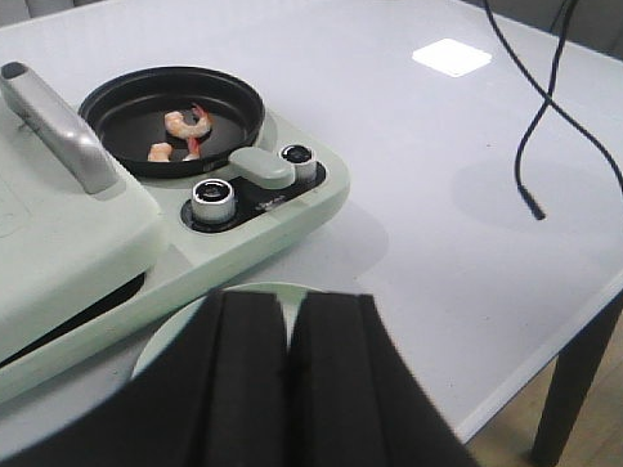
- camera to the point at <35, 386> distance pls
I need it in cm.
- 40.8 centimetres
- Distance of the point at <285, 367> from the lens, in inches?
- 3.5 inches
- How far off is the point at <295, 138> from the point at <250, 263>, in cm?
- 14.2 centimetres
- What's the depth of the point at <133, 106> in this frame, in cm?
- 61.2 centimetres
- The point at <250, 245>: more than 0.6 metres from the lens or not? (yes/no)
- No
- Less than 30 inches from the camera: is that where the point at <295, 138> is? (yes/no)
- Yes
